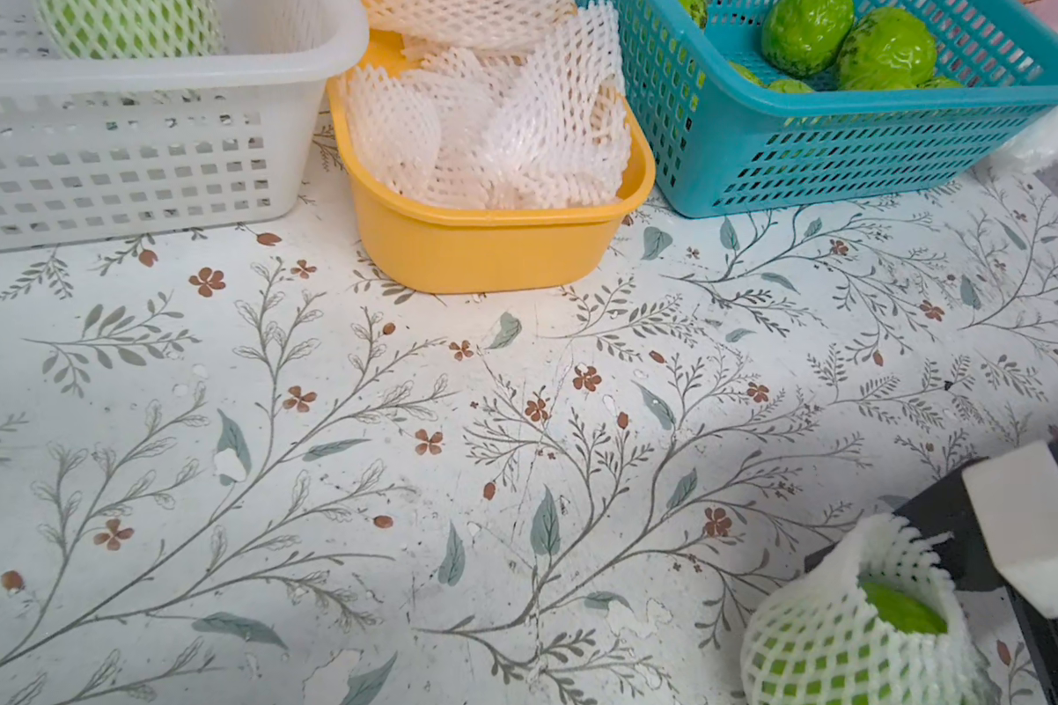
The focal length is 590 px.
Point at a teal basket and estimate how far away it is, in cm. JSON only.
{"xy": [748, 147], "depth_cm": 33.5}
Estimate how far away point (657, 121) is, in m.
0.380
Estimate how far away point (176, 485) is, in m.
0.240
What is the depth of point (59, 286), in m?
0.273
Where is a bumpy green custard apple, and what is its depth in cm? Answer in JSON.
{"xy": [806, 26], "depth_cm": 49.5}
